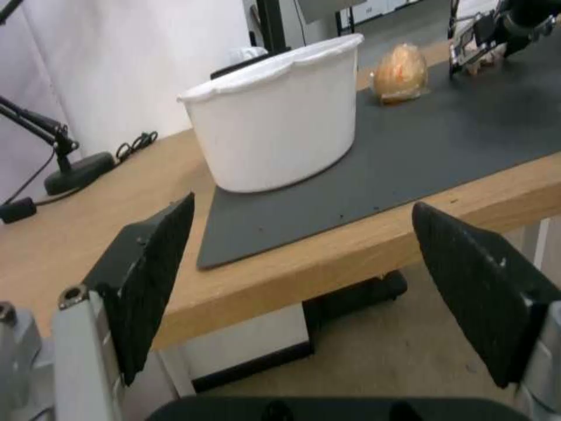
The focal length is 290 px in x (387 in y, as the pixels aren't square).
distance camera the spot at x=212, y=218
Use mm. 310 mm
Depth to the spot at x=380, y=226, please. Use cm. 22.9 cm
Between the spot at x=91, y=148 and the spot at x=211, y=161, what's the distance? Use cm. 67.3 cm
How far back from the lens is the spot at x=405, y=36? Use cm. 285.1 cm
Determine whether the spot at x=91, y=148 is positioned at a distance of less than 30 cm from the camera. no
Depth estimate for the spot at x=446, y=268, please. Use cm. 10.1 cm
